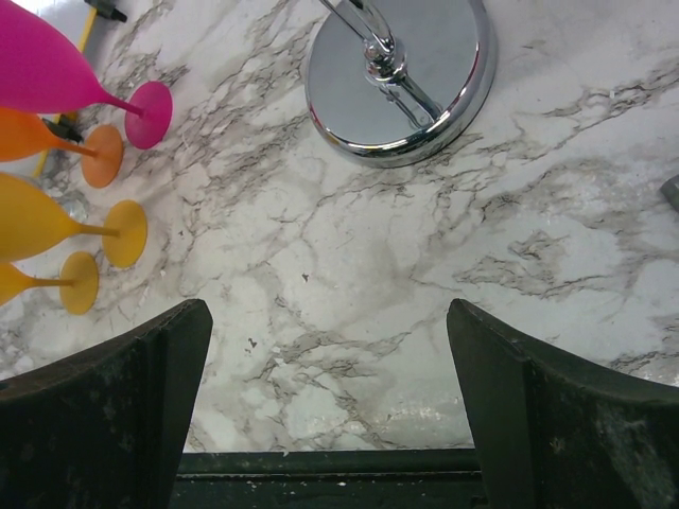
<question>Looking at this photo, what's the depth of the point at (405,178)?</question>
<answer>Approximately 12.3 inches.</answer>
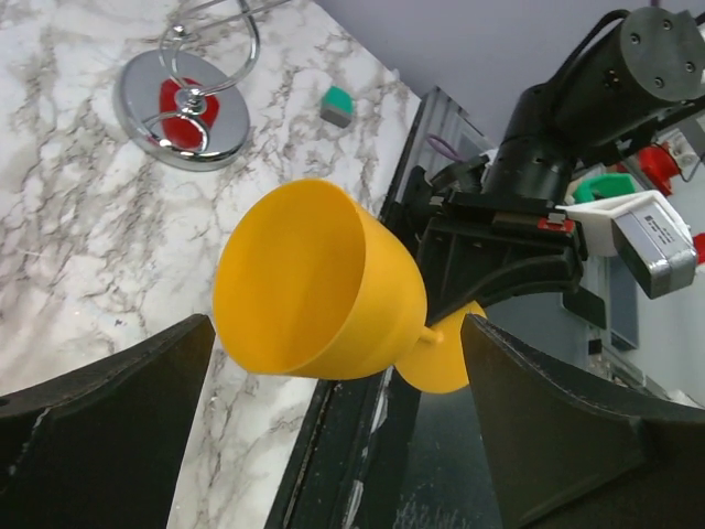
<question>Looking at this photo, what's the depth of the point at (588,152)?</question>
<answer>Approximately 12.9 inches.</answer>
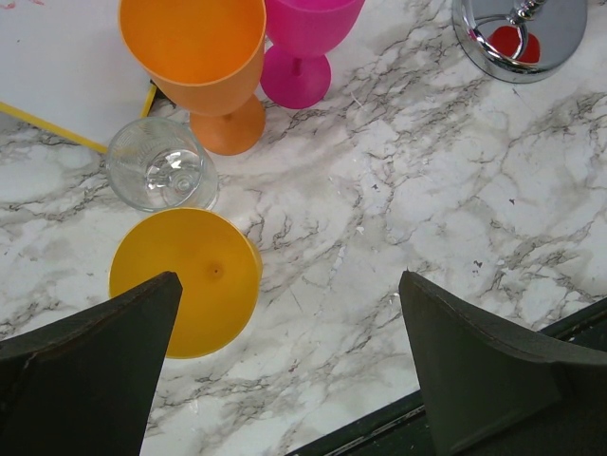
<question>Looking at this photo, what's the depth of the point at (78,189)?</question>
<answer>Approximately 14.2 inches.</answer>
